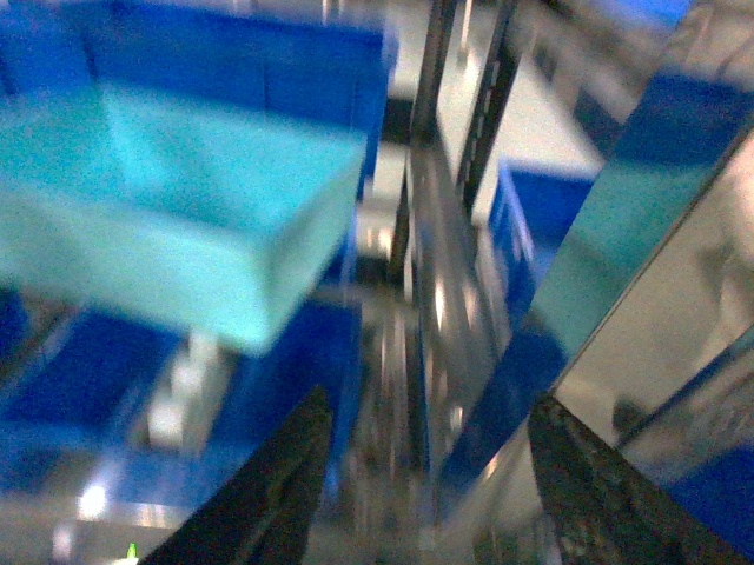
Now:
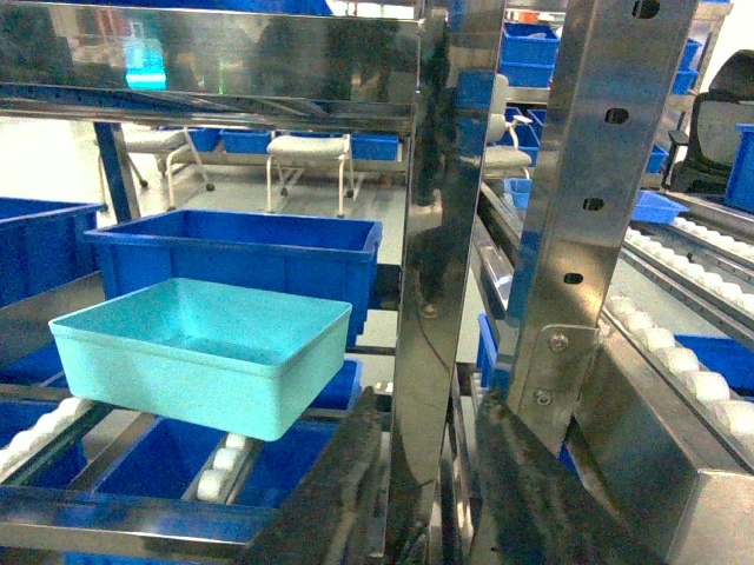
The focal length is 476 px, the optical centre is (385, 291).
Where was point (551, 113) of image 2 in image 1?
out of view
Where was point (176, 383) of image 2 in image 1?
[106, 255]
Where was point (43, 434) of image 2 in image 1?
out of view
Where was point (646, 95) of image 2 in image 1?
out of view
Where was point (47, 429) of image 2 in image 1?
out of view
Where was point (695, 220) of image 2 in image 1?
out of view
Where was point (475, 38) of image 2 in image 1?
out of view
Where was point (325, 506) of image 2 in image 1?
on the gripper
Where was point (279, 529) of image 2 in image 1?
on the gripper
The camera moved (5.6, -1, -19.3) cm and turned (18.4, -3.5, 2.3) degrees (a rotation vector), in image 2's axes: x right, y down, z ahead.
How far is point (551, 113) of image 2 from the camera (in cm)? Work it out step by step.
Match in image 1: out of view, so can't triangulate
Depth by eye ≈ 27.5 cm
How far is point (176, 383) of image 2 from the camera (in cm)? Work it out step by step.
Match in image 1: (106, 255)
Lens distortion: small
Corrected for the turn = (106, 255) rotated by (-18.4, 3.5, -2.3) degrees = (138, 420)
Parallax in x = 138 − 176 = -38 px
Pixels from centre = 138 − 385 = -247 px
Depth = (focal length × move right − pixels from centre × move ahead) ÷ parallax = (476 × 5.6 − (-247) × (-19.3)) ÷ (-38) = (2665.6 − 4767.1) ÷ (-38) = -2101.5 ÷ (-38) = 55.3 cm
